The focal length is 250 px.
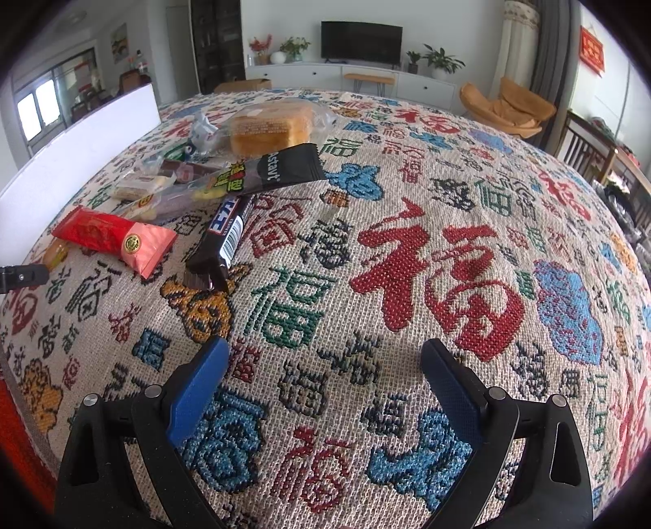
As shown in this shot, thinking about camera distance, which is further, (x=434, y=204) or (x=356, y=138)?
(x=356, y=138)

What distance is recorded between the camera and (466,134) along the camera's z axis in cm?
32.9

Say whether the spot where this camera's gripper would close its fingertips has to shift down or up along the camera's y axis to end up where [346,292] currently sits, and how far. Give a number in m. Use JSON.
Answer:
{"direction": "up", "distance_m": 0.024}

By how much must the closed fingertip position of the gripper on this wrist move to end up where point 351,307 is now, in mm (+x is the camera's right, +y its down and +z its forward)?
(14, -16, 0)

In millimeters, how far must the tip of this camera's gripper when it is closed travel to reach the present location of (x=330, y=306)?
18

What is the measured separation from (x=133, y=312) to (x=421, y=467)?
0.582ft

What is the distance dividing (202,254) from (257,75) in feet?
10.507

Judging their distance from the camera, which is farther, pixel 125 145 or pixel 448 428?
pixel 125 145

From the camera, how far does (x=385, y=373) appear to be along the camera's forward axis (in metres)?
0.107

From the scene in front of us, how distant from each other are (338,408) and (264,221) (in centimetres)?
13.0

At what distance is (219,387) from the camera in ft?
0.330

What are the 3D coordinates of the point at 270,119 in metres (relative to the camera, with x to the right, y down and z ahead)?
(-0.047, -0.138, 0.199)

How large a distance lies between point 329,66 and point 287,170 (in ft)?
9.217

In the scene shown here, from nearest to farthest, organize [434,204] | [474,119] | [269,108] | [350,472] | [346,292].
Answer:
[350,472] → [346,292] → [434,204] → [269,108] → [474,119]

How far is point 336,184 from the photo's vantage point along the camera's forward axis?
7.98 inches

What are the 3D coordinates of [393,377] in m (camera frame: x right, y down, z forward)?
(0.033, 0.050, 0.105)

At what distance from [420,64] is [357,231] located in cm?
286.2

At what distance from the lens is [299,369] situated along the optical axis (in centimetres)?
10.9

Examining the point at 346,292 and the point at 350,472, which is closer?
the point at 350,472

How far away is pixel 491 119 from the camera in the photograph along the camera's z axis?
46.38 inches

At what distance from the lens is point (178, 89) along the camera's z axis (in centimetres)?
282.6

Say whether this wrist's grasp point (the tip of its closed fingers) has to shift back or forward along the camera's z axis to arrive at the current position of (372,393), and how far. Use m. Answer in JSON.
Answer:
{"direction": "back", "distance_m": 0.028}

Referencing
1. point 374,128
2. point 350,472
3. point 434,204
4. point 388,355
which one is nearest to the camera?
point 350,472

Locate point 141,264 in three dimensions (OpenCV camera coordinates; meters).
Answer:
(-0.120, -0.003, 0.136)

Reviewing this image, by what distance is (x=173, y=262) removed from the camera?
0.148 m

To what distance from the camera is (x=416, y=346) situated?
0.116 metres

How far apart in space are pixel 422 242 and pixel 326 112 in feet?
0.585
